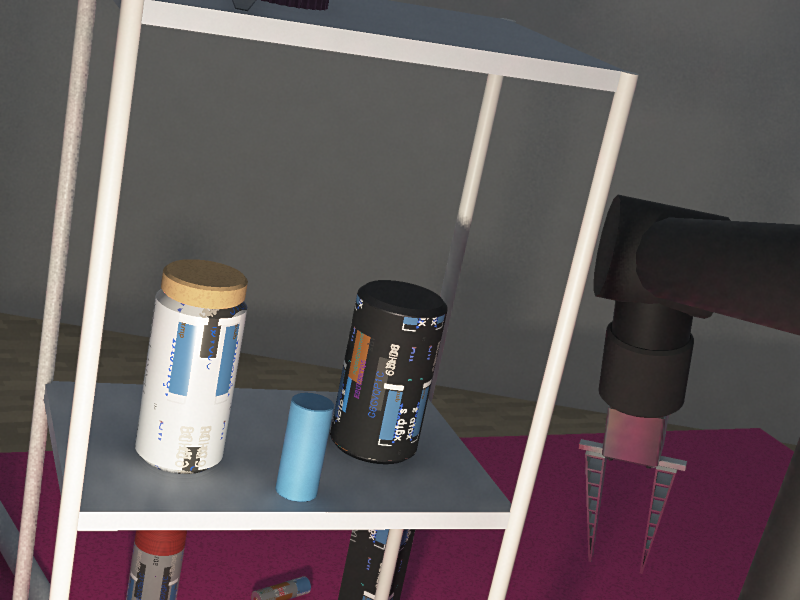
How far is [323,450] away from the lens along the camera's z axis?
841mm

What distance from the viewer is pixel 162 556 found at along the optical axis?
1.188 meters

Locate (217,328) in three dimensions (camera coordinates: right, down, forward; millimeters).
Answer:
(-117, 18, 814)

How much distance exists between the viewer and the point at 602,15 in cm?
327.2

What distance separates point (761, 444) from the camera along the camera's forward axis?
1.988 meters

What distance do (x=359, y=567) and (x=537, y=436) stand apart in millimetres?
368

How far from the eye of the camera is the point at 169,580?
120.3cm

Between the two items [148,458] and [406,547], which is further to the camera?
[406,547]

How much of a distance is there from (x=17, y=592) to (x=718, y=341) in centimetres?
285.6

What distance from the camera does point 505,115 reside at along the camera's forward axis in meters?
3.349

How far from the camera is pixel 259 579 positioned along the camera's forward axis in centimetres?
135.1

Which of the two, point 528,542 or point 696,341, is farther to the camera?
point 696,341

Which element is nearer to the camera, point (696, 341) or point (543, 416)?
point (543, 416)

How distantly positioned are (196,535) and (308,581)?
15.4cm

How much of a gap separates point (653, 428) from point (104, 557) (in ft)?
1.981

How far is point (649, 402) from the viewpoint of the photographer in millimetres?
1066

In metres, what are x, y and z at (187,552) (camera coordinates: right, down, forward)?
(-0.230, 0.274, 1.373)
